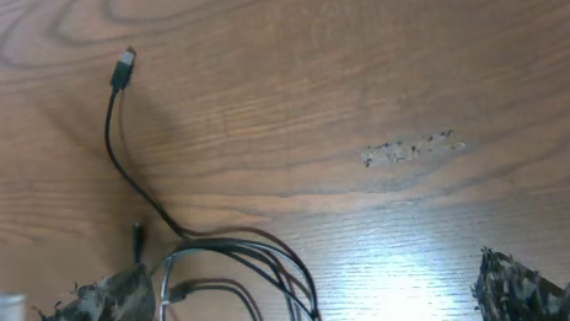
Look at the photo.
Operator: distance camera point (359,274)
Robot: 35 cm
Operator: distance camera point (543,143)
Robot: 27 cm
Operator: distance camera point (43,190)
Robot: 53 cm
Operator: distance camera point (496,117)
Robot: 28 cm
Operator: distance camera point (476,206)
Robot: 29 cm
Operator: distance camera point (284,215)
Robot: 37 cm
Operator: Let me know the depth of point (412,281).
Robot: 33 cm
